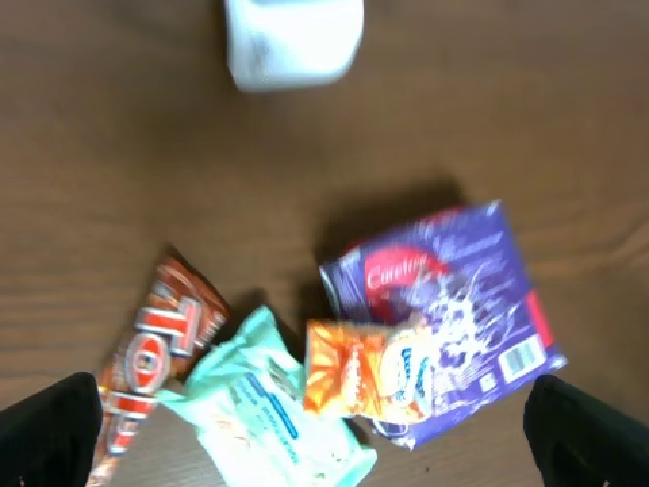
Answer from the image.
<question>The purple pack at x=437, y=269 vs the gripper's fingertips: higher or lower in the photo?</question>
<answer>In the photo, the purple pack at x=437, y=269 appears higher than the gripper's fingertips.</answer>
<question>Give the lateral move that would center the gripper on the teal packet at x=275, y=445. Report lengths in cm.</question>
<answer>Best guess: 2.0 cm left.</answer>
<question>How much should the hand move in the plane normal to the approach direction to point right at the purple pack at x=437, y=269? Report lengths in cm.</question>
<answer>It's 7.7 cm right and 5.9 cm down in the gripper's frame.</answer>
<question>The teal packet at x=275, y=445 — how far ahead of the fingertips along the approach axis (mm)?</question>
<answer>104 mm from the fingertips.</answer>
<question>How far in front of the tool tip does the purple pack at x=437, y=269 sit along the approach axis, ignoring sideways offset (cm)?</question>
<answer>Roughly 16.2 cm ahead of the tips.</answer>
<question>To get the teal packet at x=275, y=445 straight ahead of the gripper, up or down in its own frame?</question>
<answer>Move the gripper down.</answer>
